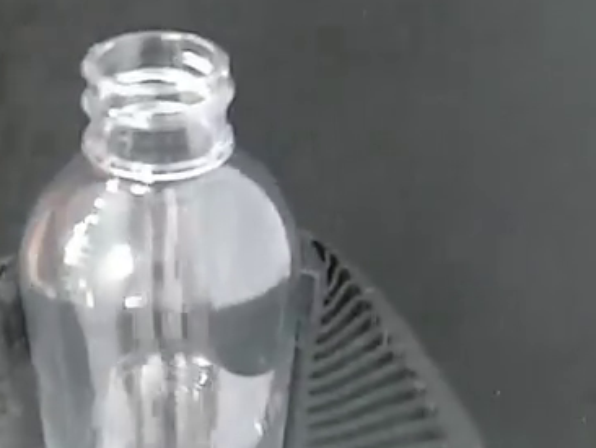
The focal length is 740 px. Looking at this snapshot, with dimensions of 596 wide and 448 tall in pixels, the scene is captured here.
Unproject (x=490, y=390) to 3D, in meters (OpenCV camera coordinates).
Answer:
(0.055, 0.048, 0.230)

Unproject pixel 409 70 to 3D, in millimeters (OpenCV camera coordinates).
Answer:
(32, -44, 217)

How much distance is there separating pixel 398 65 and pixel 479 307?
74 mm

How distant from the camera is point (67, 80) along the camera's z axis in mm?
189

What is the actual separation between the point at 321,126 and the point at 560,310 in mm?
92

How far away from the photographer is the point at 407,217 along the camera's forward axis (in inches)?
8.64

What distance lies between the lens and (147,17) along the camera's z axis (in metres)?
0.195

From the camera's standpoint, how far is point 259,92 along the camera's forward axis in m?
0.205

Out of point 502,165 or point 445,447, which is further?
point 502,165

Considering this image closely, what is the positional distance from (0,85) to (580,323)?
0.182 metres

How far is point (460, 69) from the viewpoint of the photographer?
222mm

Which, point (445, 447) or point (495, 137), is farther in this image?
point (495, 137)

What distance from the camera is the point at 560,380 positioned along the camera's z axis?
0.237 metres

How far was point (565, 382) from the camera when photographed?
0.779 feet

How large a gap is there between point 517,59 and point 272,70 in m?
0.075

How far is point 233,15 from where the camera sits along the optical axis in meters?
0.202

